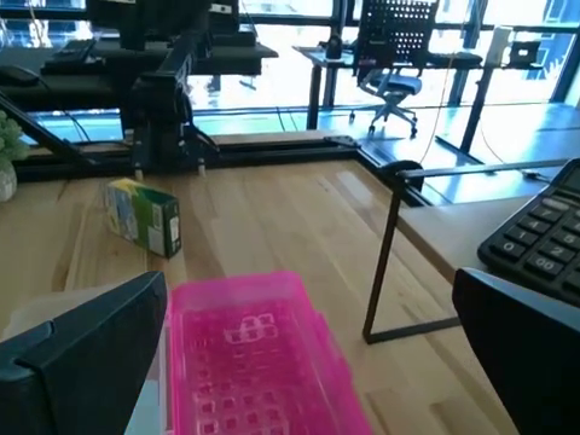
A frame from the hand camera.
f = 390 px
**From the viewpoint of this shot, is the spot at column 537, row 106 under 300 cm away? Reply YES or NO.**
NO.

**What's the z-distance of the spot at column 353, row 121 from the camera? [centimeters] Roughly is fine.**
367 cm.

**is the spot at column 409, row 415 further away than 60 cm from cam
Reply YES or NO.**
NO.

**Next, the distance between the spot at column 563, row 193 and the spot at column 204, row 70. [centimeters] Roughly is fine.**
94 cm.

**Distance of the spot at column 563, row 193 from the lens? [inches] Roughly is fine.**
12 in.

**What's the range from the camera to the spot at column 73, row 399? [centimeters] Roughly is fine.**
6 cm.

